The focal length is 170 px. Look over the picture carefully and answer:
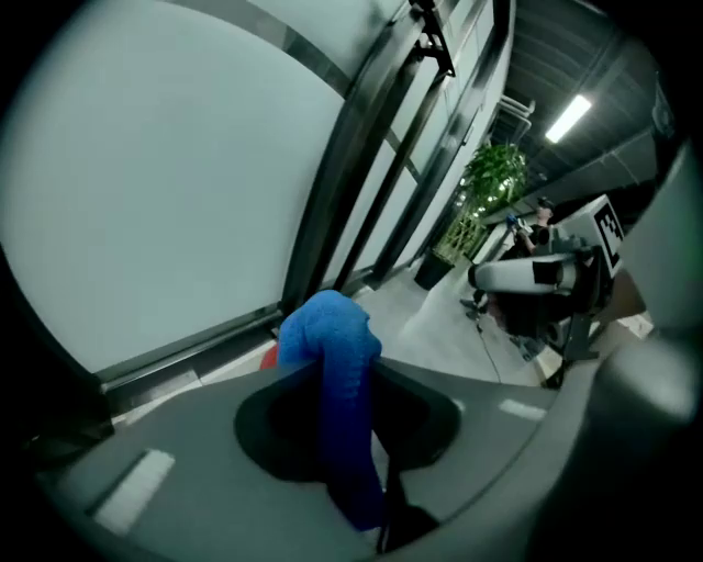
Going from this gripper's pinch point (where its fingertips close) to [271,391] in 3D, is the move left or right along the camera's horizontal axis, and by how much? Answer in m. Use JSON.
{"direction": "left", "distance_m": 0.040}

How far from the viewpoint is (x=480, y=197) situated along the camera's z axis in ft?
3.769

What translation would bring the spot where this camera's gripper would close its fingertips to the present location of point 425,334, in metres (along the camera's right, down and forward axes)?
(0.495, 0.321, 0.933)

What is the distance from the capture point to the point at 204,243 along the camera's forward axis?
0.251 meters

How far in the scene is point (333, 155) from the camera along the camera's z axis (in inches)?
11.85

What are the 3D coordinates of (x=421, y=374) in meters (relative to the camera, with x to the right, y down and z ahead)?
(0.031, 0.042, 0.064)

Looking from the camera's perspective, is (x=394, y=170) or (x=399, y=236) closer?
(x=394, y=170)

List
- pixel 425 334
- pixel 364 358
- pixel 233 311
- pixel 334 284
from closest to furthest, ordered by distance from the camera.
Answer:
pixel 364 358 → pixel 233 311 → pixel 334 284 → pixel 425 334

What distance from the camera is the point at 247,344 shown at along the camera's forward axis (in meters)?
0.505

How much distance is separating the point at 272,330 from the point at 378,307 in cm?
68.9

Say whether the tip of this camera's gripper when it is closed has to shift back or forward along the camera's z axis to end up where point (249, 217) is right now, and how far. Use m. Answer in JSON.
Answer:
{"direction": "forward", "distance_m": 0.190}

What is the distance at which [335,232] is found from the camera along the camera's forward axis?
0.511 metres

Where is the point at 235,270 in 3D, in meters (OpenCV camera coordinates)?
(-0.272, -0.021, 0.344)

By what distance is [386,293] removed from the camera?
1.263 m

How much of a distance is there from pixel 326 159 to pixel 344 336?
380 millimetres

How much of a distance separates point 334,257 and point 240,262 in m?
0.325

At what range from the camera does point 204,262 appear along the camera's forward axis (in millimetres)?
270

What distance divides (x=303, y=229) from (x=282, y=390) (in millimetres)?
400

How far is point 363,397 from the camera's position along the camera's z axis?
8.4 centimetres

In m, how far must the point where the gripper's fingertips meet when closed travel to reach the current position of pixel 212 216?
0.333

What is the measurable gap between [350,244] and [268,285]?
0.335 m

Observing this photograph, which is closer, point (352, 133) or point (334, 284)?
point (352, 133)

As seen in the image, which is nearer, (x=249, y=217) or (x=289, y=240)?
(x=249, y=217)

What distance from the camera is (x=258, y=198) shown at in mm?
290

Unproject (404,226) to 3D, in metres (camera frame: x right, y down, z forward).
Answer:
(0.364, -0.362, 1.079)

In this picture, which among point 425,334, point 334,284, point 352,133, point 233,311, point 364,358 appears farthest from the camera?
point 425,334

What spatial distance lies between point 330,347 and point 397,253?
1.179m
